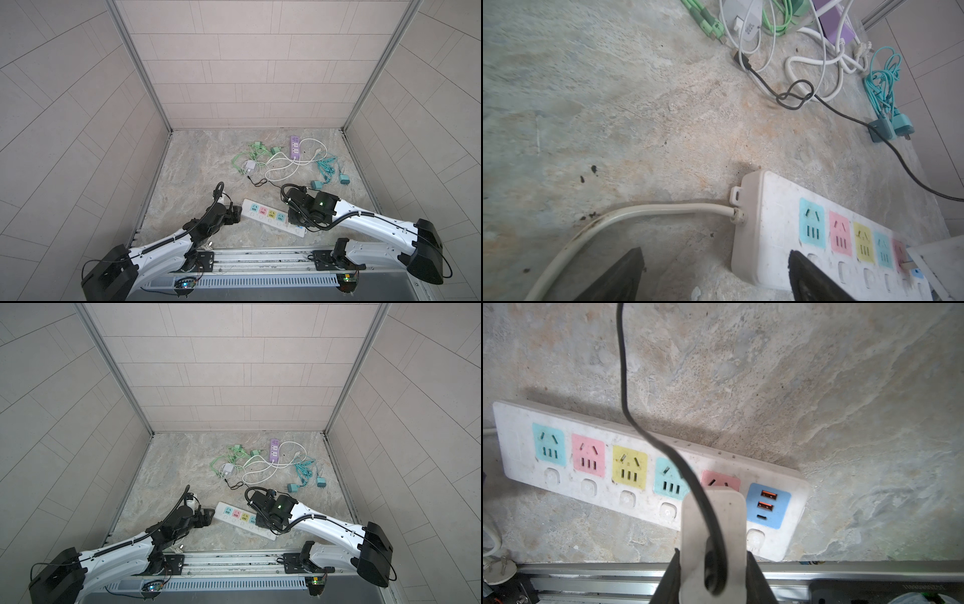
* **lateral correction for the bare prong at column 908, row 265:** 241mm right.
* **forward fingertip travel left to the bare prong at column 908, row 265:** 67mm.
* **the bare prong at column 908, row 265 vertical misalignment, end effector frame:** 114mm down.
